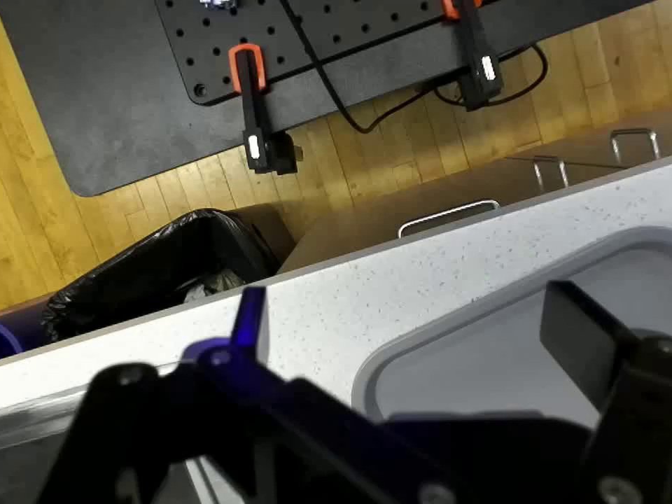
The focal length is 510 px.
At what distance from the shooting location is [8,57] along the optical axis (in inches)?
49.72

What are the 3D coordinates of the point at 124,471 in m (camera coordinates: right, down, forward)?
(-0.034, 0.036, 0.082)

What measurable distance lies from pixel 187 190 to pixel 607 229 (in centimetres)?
108.1

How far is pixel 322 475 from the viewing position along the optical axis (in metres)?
0.079

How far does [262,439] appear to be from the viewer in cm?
9.3

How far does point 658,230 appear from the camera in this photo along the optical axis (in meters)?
0.410

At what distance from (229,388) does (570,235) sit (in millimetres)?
381

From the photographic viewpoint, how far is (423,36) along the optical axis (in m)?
0.436

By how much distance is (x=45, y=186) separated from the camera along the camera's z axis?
1324mm

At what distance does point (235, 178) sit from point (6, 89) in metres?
0.635

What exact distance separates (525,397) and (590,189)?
18.0 cm

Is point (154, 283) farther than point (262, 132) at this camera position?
Yes

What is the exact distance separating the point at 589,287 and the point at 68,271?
1.328 metres

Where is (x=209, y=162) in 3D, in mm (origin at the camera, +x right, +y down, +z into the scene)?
(-322, -229, 1291)

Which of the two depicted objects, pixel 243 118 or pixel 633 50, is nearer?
pixel 243 118

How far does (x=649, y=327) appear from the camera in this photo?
43.1 centimetres

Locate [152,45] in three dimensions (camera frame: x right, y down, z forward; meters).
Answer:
(-0.163, -0.184, 0.450)

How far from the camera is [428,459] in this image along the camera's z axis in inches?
3.01

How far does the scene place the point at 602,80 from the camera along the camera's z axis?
1.207 m

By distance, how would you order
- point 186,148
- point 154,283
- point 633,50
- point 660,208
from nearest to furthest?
point 660,208 → point 186,148 → point 154,283 → point 633,50

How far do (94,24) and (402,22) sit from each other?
0.272 m

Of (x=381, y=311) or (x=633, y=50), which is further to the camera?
(x=633, y=50)

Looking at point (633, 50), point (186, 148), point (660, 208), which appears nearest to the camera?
point (660, 208)
